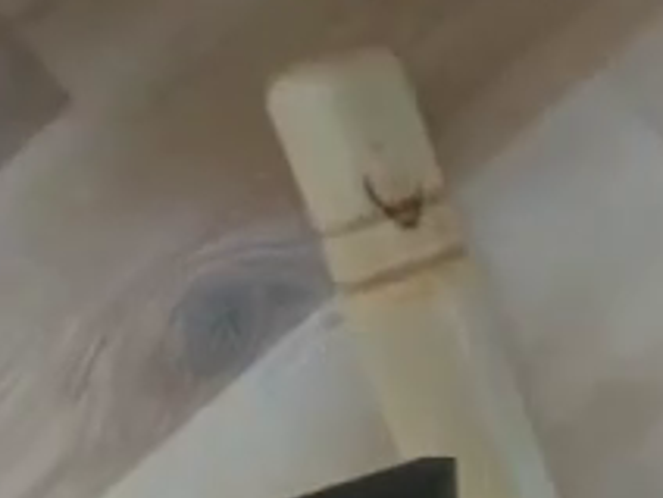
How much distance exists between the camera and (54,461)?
146mm

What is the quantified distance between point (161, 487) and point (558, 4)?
88 mm

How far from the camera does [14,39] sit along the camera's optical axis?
0.151 meters

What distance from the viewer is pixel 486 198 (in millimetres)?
143

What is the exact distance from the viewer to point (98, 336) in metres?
0.147

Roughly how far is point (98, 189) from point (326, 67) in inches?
1.55

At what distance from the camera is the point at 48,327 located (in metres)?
0.147

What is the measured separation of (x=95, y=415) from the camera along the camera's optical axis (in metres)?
0.146

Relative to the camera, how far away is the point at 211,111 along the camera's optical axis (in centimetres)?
14.8

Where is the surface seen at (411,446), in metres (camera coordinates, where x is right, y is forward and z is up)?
(0.011, 0.132, -0.026)

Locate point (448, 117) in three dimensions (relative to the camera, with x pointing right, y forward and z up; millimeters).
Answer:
(17, 145, 18)

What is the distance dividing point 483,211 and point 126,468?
6.1cm

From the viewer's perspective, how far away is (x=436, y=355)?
0.421ft

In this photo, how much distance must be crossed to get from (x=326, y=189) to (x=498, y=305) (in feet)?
0.102

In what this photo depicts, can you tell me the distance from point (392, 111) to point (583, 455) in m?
0.055

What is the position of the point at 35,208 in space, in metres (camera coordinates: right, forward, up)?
(-0.040, 0.149, 0.005)

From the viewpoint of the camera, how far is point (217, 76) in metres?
0.148
